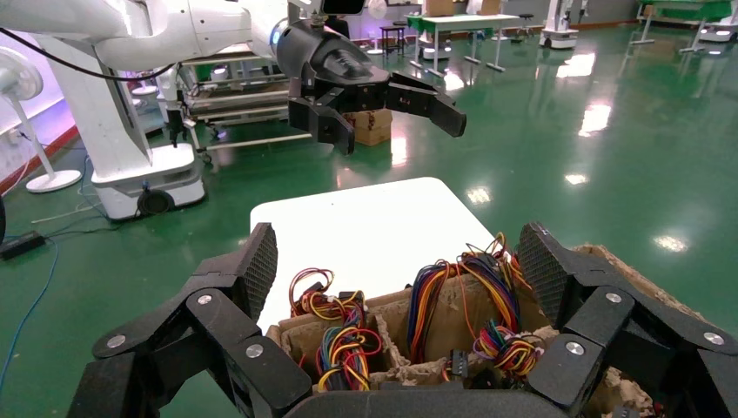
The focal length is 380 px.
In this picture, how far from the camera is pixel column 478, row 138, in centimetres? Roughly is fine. 308 cm.
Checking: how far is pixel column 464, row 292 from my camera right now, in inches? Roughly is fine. 17 in.
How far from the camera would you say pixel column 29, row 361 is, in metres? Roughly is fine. 1.36 m.
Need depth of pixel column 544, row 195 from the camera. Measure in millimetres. 2323 mm.
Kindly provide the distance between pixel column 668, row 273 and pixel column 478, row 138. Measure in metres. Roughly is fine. 1.69 m.
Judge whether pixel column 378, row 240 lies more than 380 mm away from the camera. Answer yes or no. Yes.
